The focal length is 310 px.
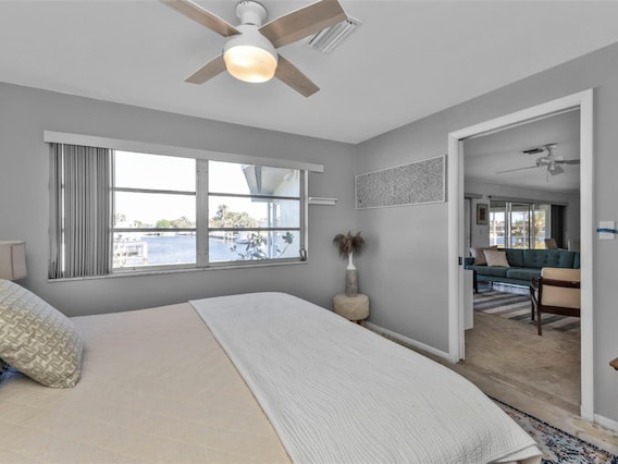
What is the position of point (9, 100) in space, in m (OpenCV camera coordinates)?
(-2.42, -1.06, 2.56)

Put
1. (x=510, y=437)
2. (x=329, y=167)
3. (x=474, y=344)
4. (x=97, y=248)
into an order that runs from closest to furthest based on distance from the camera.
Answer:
(x=510, y=437) → (x=97, y=248) → (x=474, y=344) → (x=329, y=167)

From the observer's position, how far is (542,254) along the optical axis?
6.71m

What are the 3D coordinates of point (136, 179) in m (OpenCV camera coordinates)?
(-1.68, -0.52, 3.06)

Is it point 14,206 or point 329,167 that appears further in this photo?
point 329,167

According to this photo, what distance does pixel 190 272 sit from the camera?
10.7 feet

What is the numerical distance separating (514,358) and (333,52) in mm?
3328

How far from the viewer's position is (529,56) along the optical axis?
2068mm

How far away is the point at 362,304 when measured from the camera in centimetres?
380

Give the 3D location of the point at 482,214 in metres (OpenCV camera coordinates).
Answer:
(4.28, -0.44, 7.39)

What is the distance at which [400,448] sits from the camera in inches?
35.8

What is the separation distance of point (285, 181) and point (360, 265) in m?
1.54

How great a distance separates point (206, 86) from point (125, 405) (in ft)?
7.71

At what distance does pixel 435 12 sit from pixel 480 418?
197 cm

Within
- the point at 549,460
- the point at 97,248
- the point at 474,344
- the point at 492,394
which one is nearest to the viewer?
the point at 549,460

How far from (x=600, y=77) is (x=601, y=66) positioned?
7cm

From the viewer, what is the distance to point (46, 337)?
4.33ft

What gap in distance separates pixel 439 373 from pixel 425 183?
7.67 ft

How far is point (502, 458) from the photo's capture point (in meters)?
1.04

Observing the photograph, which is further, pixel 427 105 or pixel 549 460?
pixel 427 105

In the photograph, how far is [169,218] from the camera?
3.21m

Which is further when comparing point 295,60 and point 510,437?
point 295,60

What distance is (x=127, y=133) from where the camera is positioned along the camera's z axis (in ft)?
9.72
